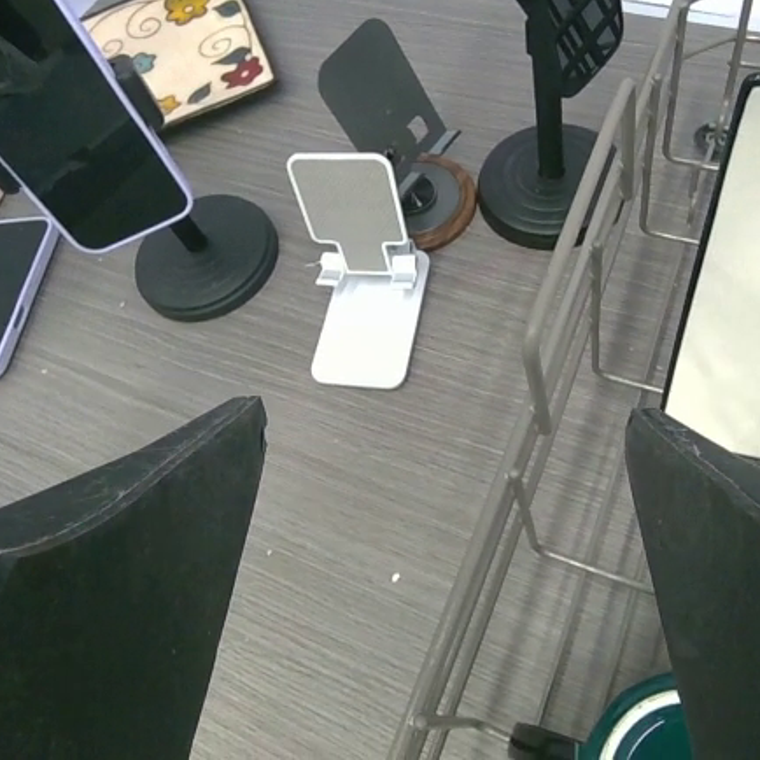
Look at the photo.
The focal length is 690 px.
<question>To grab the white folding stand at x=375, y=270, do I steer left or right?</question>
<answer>left</answer>
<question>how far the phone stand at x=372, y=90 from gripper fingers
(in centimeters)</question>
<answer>34</answer>
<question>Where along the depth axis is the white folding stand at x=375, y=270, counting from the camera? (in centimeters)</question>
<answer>46</answer>
